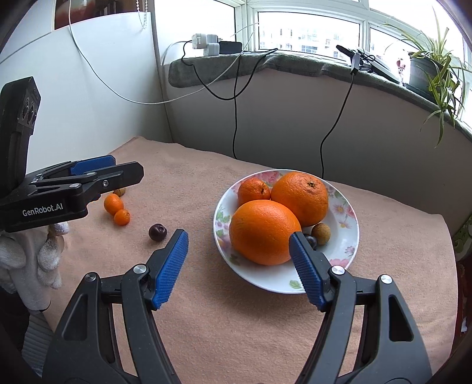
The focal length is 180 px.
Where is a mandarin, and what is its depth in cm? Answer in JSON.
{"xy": [253, 190], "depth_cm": 21.5}
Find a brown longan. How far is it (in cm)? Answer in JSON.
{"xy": [321, 233], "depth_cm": 19.1}
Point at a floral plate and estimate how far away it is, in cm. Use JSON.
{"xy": [348, 236], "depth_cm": 18.2}
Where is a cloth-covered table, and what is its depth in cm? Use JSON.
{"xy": [265, 325], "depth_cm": 14.0}
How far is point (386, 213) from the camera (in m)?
0.226
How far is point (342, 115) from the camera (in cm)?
32.4
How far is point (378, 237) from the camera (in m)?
0.198
